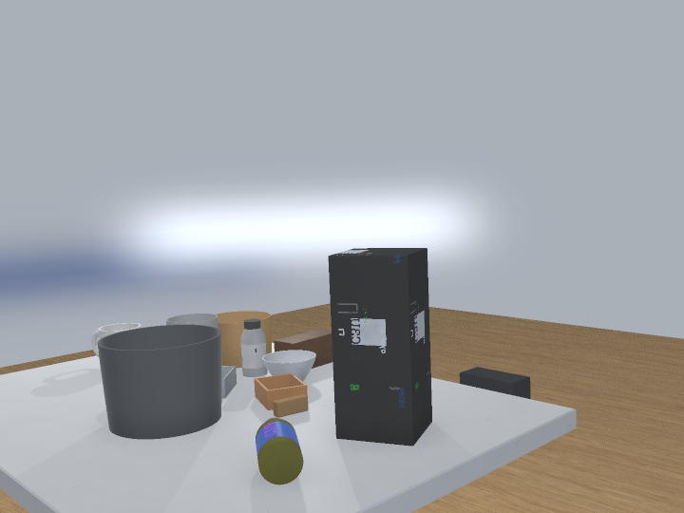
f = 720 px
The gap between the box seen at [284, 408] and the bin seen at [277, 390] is 1.7 centimetres.
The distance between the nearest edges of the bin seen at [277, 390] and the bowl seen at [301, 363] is 1.4 centimetres.
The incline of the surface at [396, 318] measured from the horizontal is 90 degrees.
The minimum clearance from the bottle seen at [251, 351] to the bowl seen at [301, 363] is 2.5 centimetres.
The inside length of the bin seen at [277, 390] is 7.1 centimetres.
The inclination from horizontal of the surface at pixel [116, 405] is 86 degrees.
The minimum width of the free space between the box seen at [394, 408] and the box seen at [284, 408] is 8.3 centimetres.
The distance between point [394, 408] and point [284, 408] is 20.2 centimetres.
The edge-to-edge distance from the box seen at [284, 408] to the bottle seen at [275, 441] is 11.8 centimetres.
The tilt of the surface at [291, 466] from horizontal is 90 degrees.
